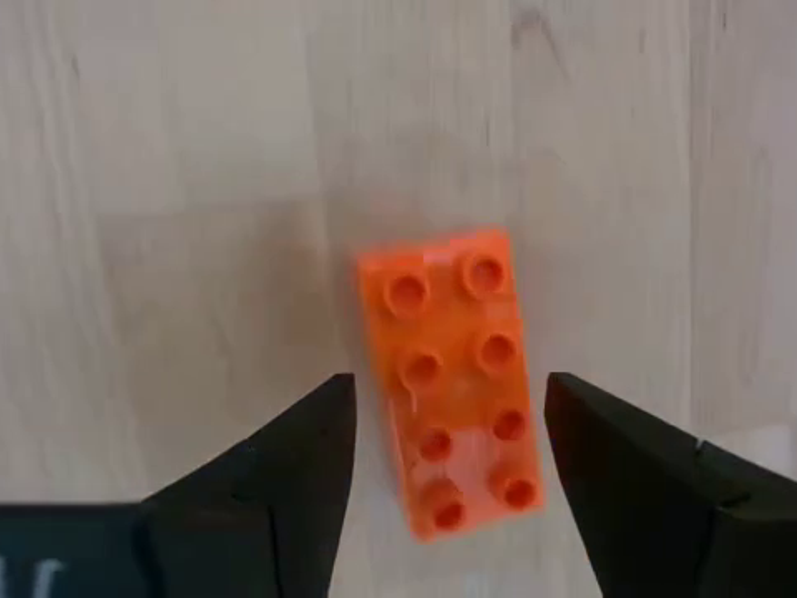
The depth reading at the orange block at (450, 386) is 10.9 cm.
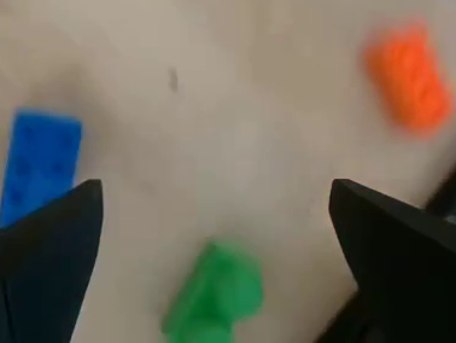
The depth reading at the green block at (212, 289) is 21.7 cm.
